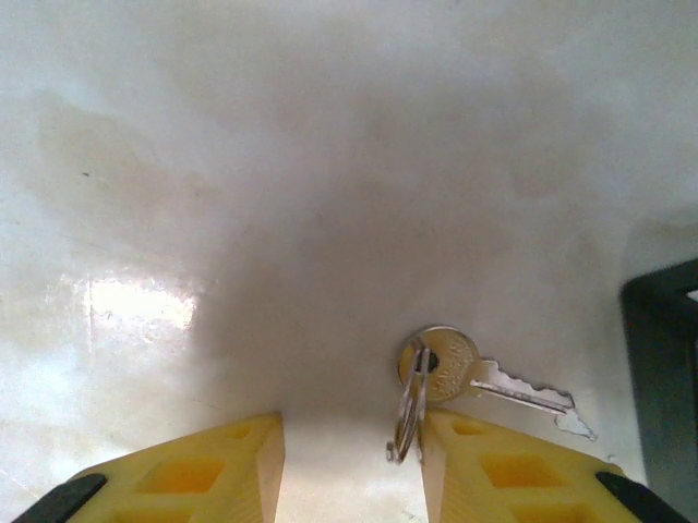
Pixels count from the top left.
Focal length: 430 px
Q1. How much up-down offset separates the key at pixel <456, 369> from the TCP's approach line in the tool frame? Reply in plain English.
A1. Viewed through the wrist-mounted camera, the key at pixel <456, 369> is displaced vertically from the gripper's boresight by 0.016 meters up.

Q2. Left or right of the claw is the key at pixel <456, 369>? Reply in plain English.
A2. To reach the key at pixel <456, 369>, the hand has to go right.

